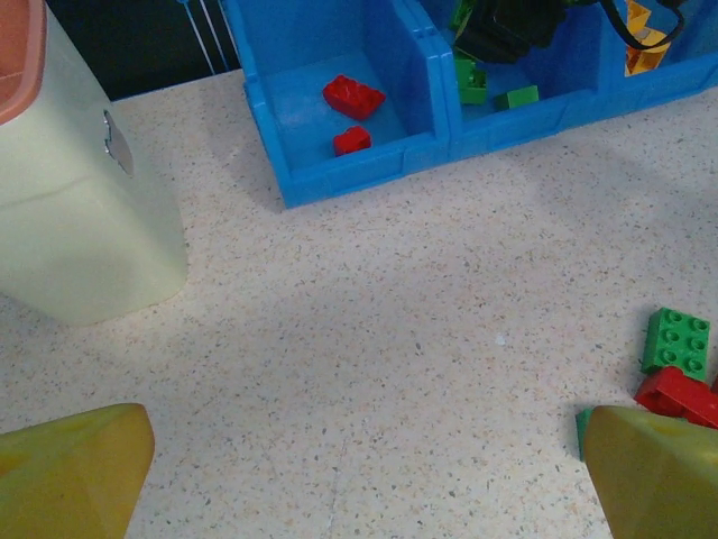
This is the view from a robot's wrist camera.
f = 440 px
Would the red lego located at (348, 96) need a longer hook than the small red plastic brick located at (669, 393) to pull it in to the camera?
yes

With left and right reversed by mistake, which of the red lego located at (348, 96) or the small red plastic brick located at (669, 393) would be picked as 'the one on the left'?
the small red plastic brick

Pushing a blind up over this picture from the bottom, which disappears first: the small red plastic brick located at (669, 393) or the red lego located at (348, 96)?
the small red plastic brick

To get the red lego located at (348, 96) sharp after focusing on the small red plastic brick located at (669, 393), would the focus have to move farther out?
yes

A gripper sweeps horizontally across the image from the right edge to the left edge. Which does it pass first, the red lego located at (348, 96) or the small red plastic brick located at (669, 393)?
the small red plastic brick

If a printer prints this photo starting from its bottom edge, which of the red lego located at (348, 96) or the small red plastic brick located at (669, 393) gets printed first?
the small red plastic brick

